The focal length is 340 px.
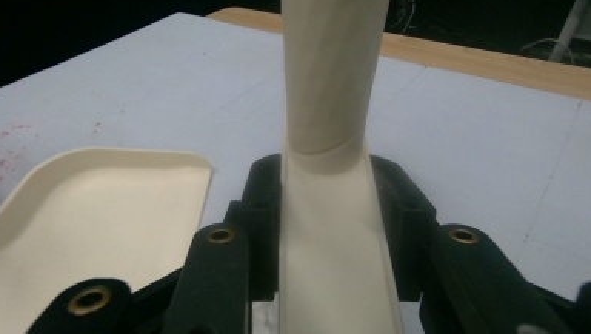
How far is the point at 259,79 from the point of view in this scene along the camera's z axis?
12.95 inches

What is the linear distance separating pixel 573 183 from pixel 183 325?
229 millimetres

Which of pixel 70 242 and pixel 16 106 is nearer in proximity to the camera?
pixel 70 242

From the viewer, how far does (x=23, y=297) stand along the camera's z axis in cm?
17.5

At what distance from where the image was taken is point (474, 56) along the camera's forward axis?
352 millimetres

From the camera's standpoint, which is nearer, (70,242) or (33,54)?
(70,242)

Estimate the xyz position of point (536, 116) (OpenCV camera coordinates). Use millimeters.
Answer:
(174, -37, 241)

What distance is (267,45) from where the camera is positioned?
1.272ft

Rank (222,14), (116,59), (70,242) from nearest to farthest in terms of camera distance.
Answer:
(70,242)
(116,59)
(222,14)

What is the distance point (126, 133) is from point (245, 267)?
0.262 m

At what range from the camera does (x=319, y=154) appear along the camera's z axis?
0.099 metres

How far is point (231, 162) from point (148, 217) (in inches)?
2.60

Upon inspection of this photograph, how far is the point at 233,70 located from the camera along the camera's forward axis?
350mm

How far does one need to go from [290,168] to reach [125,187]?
0.581 feet

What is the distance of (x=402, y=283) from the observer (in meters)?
0.080

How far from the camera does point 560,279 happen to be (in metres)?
0.152

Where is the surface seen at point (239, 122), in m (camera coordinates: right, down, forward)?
(-0.046, -0.037, 0.277)

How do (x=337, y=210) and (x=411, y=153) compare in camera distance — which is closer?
(x=337, y=210)

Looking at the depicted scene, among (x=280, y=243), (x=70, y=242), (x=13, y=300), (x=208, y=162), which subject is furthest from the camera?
(x=208, y=162)

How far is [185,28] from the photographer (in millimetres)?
461

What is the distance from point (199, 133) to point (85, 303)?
22.4 cm

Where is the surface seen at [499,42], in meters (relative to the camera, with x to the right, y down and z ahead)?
(0.906, -0.554, 1.489)
